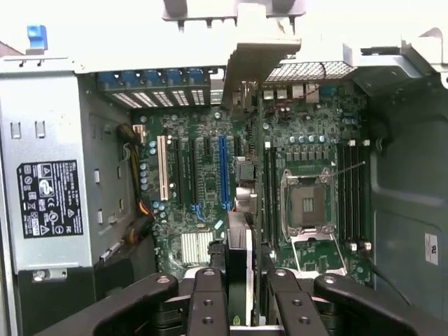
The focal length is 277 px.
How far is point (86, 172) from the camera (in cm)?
23.8
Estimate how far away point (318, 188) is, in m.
0.38
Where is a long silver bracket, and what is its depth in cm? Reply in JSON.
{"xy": [253, 66], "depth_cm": 11.4}
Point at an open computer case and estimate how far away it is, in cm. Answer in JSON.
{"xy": [42, 140], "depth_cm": 22.8}
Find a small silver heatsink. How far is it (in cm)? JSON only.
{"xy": [195, 246], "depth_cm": 37.9}
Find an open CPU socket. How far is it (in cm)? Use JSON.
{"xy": [308, 206], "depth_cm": 38.5}
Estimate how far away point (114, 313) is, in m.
0.08
